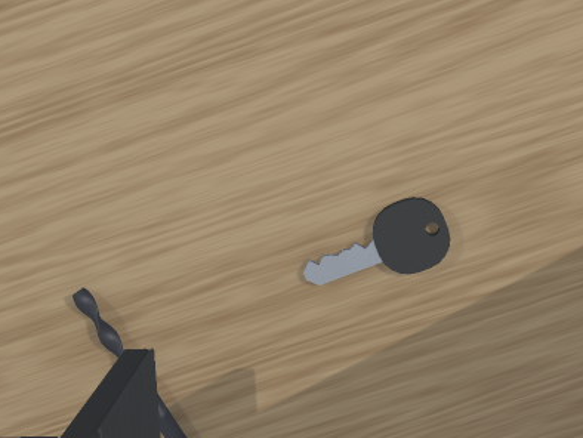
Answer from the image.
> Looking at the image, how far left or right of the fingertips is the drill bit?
8 cm left.
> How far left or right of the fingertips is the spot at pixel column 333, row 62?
Should be 1 cm left.
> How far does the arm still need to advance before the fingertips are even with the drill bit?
I'd say 8 cm.
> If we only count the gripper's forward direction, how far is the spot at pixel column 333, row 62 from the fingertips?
Still 9 cm.
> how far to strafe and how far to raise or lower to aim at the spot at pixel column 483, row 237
Translate 3 cm right and 0 cm up.
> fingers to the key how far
That's about 8 cm.
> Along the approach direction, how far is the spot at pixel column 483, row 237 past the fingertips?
Roughly 9 cm ahead of the tips.
